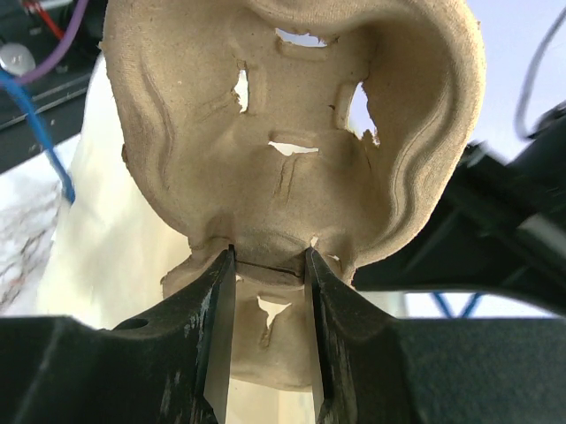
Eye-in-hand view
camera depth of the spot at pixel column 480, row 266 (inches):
7
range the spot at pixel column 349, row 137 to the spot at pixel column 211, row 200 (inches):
2
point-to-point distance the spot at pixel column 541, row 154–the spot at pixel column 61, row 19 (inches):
18
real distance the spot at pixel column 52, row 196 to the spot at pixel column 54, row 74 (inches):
5
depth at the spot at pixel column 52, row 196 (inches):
14
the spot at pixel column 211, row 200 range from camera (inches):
5
